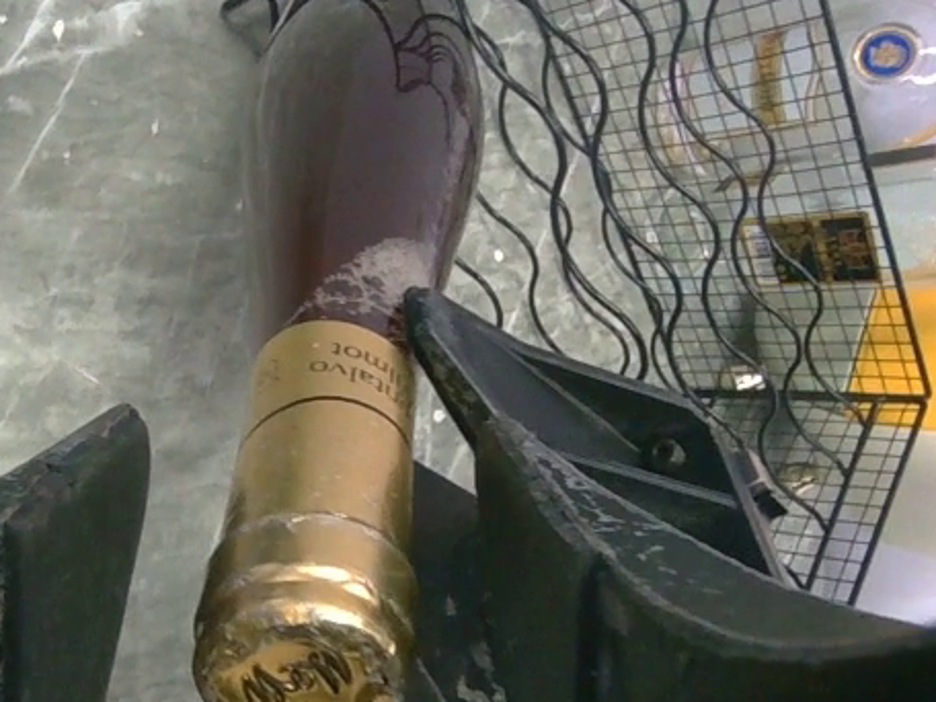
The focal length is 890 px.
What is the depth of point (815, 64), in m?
0.50
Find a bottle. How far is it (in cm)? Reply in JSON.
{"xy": [364, 152], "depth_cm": 20.0}
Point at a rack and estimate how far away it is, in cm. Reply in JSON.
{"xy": [672, 253], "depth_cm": 59.3}
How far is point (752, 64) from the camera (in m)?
0.54
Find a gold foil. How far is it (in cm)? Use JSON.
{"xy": [302, 633], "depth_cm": 10.6}
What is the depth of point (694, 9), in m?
0.62
